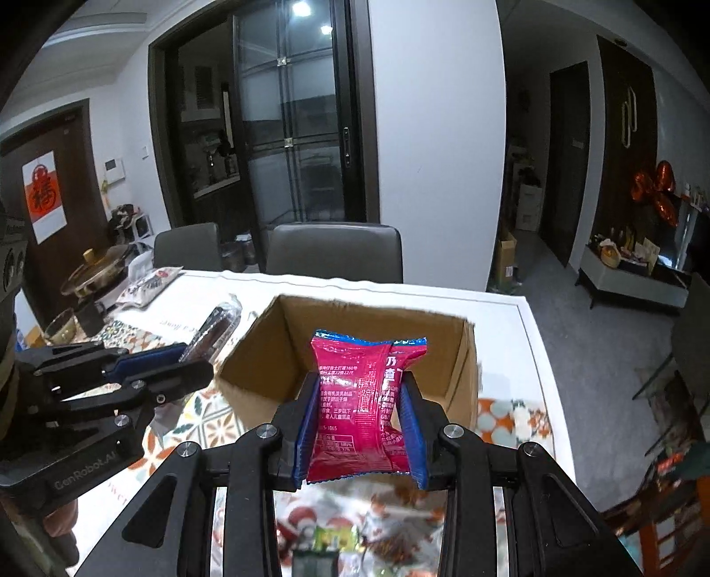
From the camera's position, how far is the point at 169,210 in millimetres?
1561

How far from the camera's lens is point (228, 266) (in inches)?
84.59

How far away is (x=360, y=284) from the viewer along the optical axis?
2.070 feet

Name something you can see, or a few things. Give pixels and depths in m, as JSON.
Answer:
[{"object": "pink snack packet", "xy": [362, 399], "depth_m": 0.105}]

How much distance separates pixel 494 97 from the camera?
82.0 centimetres

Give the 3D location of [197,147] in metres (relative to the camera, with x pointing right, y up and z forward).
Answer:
(-1.671, 1.630, 2.110)

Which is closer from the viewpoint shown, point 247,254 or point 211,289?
point 211,289

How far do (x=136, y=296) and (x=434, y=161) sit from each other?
1.261m

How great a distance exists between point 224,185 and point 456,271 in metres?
2.088

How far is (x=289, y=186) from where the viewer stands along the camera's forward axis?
142.5cm

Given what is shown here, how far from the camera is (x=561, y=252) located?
2.209m

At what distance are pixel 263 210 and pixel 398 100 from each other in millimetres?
1030

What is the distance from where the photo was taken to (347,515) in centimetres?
23.8

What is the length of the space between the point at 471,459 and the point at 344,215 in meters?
1.506

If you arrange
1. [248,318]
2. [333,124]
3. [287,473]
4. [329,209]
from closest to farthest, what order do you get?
[287,473] → [248,318] → [333,124] → [329,209]

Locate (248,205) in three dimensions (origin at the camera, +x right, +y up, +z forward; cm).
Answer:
(-69.2, 62.5, 153.7)

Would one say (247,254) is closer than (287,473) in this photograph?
No

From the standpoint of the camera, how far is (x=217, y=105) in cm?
202.9
